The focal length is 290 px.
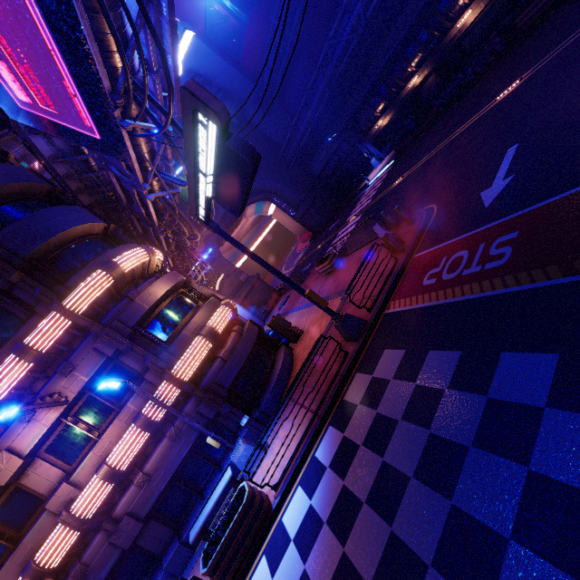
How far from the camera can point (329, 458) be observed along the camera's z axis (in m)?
7.89

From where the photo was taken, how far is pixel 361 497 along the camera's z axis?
6.13 metres

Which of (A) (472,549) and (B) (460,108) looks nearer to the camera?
(A) (472,549)

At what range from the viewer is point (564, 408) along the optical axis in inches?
160

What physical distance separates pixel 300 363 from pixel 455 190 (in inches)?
393

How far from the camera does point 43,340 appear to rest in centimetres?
1016

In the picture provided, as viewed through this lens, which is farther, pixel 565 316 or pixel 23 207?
pixel 23 207

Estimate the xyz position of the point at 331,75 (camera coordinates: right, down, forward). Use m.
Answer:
(3.75, -19.48, 26.36)

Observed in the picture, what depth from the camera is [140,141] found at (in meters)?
11.5

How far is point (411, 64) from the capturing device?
23734 mm

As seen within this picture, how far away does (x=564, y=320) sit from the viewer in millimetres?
4816

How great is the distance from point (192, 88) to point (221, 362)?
1042 cm

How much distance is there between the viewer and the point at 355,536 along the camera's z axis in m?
5.66

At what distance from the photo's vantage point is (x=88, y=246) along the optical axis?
13.2 m

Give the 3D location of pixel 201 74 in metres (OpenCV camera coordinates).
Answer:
(-11.48, -27.97, 37.69)

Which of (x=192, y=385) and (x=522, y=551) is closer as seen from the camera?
(x=522, y=551)

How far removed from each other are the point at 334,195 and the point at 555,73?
103ft

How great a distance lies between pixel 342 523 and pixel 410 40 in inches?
1182

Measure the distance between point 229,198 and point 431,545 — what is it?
7.73 meters

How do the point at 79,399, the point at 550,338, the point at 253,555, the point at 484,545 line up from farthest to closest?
the point at 79,399 > the point at 253,555 > the point at 550,338 > the point at 484,545

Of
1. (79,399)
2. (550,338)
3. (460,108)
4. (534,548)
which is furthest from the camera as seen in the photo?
(460,108)

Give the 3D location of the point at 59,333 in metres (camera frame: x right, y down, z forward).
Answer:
(-8.33, 1.56, 10.48)

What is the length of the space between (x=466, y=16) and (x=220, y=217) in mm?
28578
